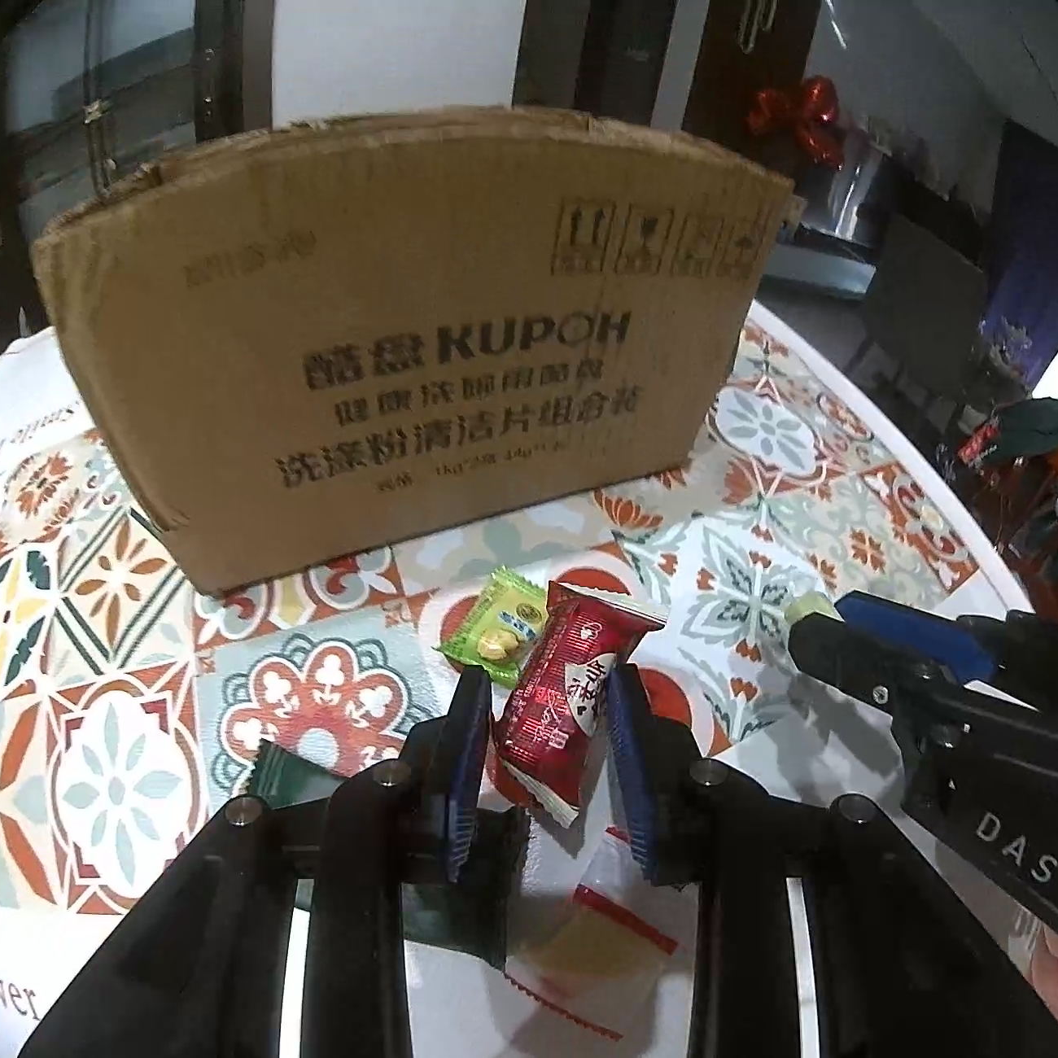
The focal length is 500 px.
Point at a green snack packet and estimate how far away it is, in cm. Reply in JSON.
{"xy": [502, 626], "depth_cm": 17.1}
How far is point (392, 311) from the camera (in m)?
0.12
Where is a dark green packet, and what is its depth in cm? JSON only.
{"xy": [465, 916], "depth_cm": 11.6}
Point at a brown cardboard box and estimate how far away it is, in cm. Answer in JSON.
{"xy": [361, 332], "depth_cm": 11.7}
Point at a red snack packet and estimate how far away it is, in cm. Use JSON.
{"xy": [547, 725], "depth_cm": 11.5}
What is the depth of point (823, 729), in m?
0.17
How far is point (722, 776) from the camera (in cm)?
7.7
